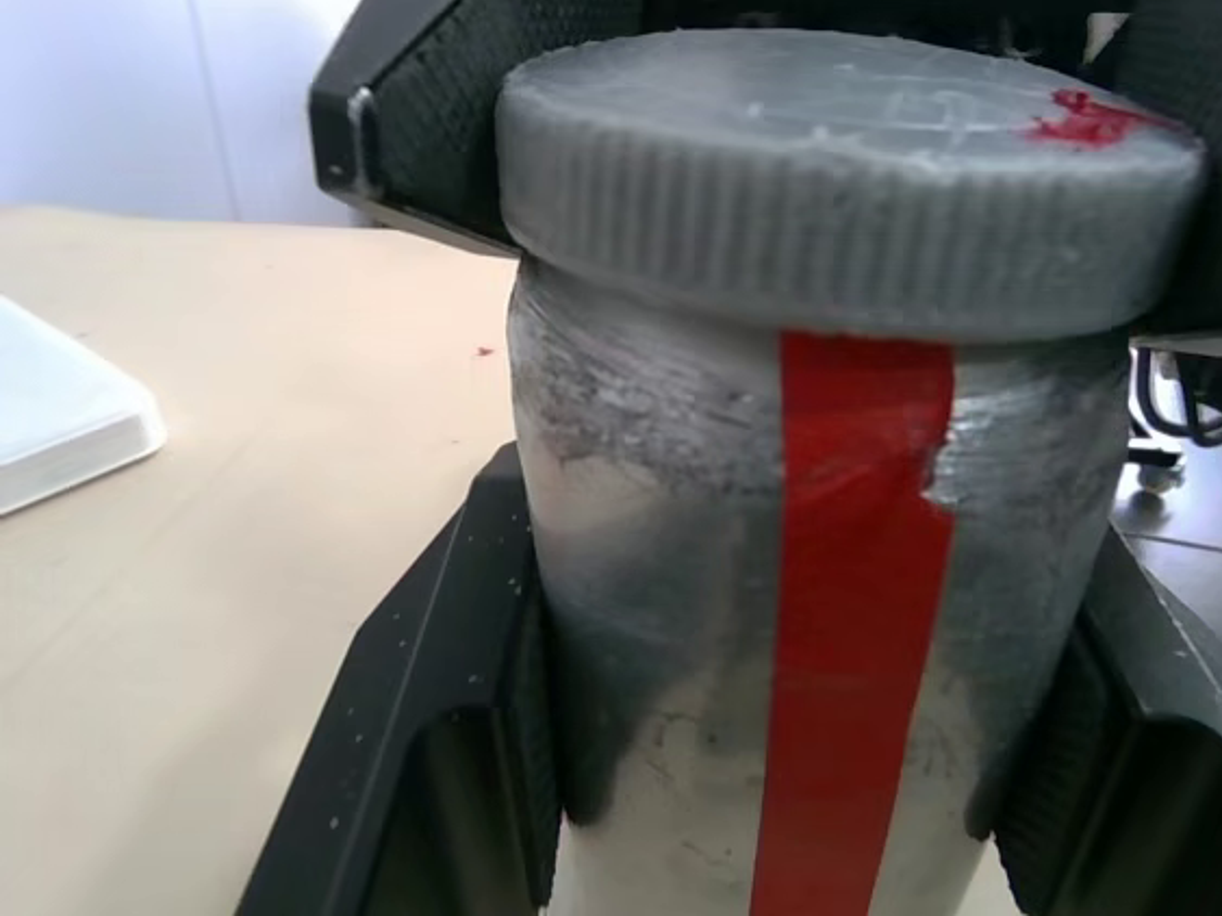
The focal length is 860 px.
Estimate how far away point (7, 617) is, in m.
0.282
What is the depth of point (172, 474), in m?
0.357
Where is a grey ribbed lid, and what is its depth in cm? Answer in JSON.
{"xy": [769, 176], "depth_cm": 5.0}
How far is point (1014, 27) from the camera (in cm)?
9.5
